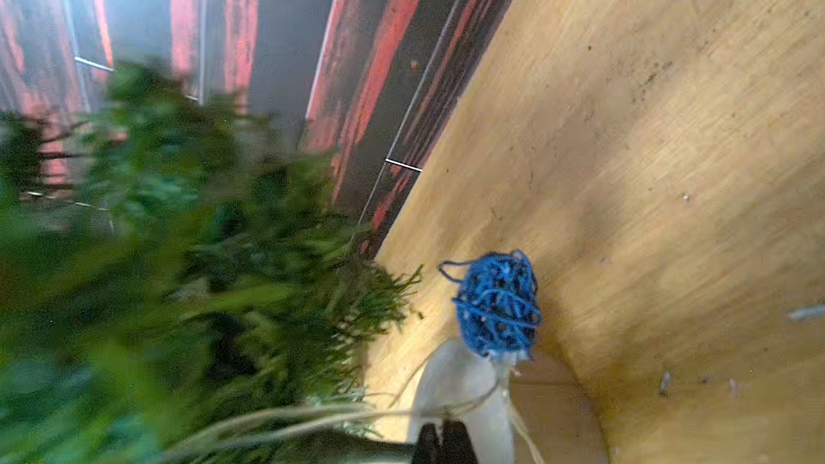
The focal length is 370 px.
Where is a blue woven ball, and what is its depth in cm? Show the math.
Pixel: (498, 312)
Endpoints: (457, 316), (536, 301)
Size in pixels = √((536 - 457)² + (316 - 301)²) = 80 px
Physical size ≈ 3.5 cm
Depth = focal length · physical size / size in pixels = 370 · 3.5 / 80 = 16.2 cm
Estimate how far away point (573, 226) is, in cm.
20.5
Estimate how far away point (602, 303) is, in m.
0.17
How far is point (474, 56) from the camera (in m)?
0.42
